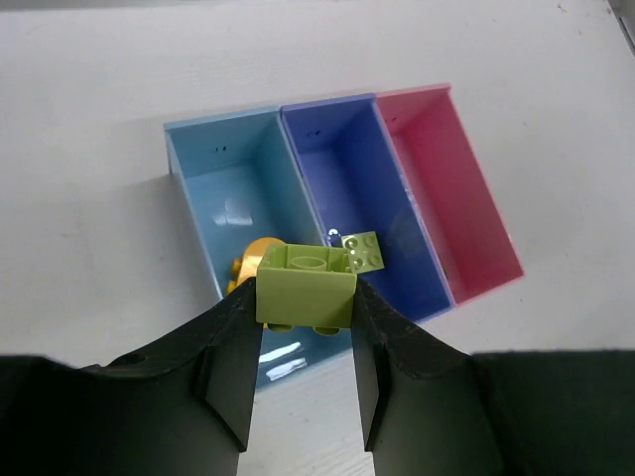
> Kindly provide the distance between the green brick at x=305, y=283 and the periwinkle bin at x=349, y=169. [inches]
9.1 in
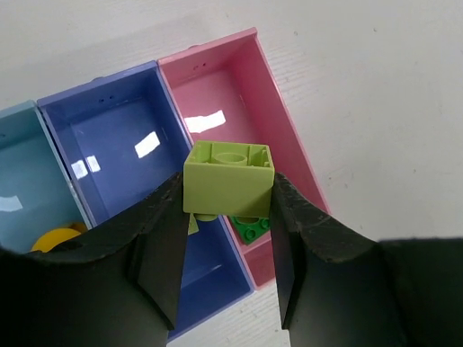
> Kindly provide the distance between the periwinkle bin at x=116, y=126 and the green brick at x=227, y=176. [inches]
7.4 in
